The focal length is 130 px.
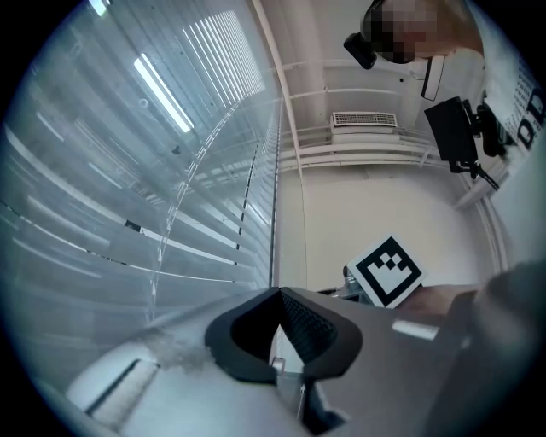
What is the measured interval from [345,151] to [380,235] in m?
1.300

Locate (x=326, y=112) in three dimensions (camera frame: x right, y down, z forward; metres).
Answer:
(0.816, -1.756, 1.659)

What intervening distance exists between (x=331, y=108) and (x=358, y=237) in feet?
6.689

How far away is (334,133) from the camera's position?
1.544 m

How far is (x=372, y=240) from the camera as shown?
1481 mm

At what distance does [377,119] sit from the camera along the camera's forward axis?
123.2cm

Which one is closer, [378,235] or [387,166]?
[378,235]

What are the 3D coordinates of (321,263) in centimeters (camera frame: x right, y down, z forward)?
(56.8, 54.6, 153.1)

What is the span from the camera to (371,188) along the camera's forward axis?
69.60 inches

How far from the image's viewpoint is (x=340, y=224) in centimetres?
167.2

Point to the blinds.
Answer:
(129, 214)

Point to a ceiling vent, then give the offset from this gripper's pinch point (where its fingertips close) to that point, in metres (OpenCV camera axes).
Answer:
(364,120), offset (1.207, -1.418, 1.190)

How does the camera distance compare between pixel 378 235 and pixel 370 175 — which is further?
pixel 370 175

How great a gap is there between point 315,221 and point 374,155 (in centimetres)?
135.8

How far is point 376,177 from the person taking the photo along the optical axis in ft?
5.950

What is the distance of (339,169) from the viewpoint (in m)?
2.059

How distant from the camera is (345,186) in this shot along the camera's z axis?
1.889 m

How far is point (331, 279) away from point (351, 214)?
932 mm
